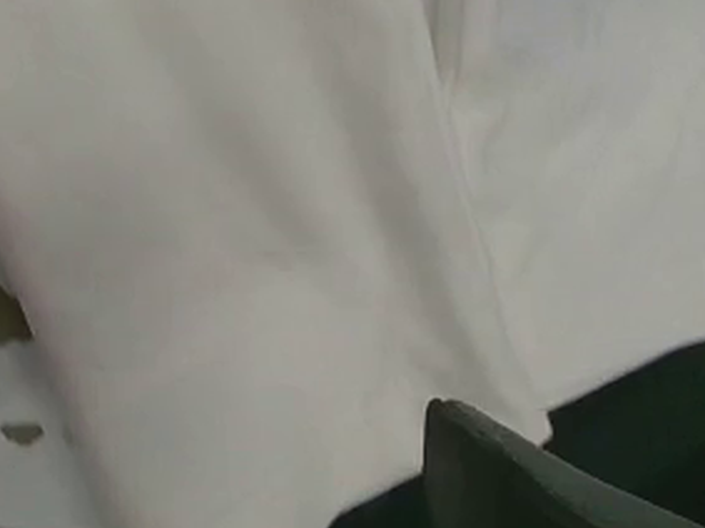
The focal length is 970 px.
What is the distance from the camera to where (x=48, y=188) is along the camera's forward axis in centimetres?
20.5

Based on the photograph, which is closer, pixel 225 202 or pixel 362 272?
pixel 225 202

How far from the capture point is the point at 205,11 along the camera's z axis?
0.707 feet

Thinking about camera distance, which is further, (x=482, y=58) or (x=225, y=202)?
(x=482, y=58)

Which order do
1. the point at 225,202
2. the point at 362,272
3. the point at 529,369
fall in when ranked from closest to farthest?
the point at 225,202 → the point at 362,272 → the point at 529,369

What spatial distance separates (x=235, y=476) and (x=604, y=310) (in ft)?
0.41

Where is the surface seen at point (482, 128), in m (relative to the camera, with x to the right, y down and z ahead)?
(0.033, -0.036, 0.265)

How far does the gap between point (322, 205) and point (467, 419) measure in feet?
0.38

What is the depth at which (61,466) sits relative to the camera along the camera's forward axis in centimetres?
22.2

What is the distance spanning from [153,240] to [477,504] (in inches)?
4.70

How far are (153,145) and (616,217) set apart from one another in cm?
14.8

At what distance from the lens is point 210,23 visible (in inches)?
8.53

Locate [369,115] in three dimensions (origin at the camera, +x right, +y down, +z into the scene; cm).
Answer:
(0.4, -3.7, 24.3)

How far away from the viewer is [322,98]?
23.7 centimetres

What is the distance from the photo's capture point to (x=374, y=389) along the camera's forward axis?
0.27 meters

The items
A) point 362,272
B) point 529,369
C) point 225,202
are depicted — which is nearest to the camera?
point 225,202

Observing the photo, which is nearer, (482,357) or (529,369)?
(482,357)

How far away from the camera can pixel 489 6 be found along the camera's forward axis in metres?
0.25

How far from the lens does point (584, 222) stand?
0.29m

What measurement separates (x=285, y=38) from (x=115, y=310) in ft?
0.24

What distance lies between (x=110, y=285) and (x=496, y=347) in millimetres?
105

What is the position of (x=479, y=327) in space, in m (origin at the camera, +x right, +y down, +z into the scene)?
(0.032, 0.017, 0.262)

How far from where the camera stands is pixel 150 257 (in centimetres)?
22.2
